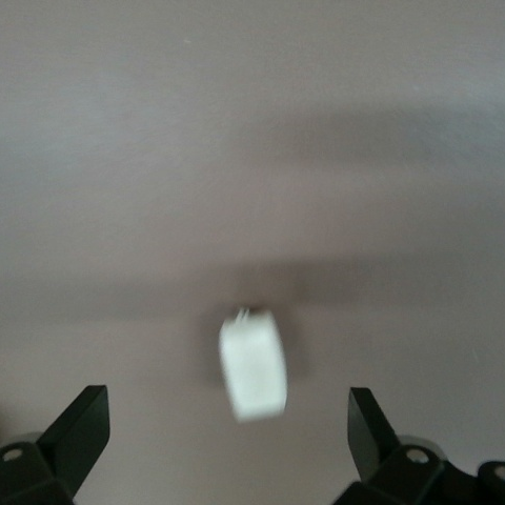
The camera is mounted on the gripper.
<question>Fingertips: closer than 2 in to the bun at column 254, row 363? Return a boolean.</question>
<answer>False</answer>
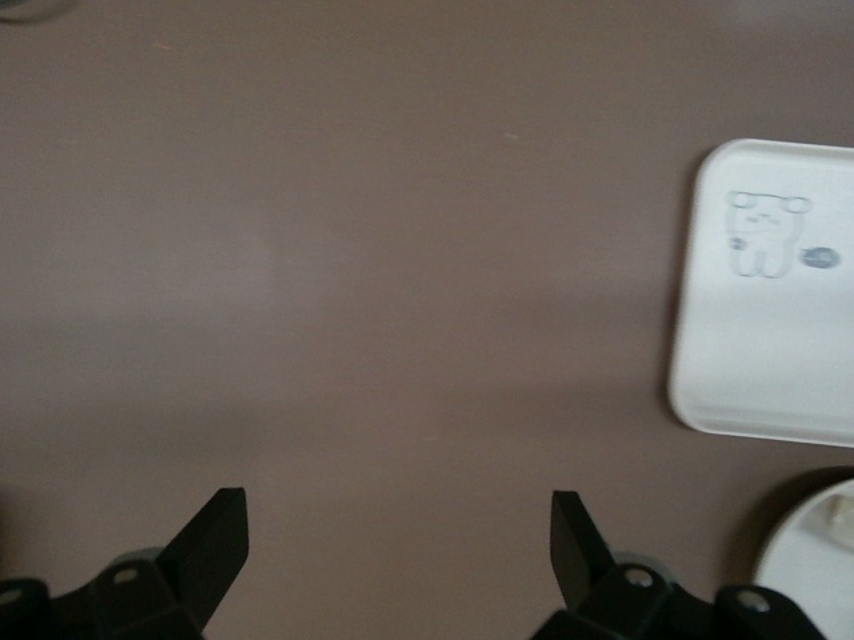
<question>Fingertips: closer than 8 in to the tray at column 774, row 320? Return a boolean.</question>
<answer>False</answer>
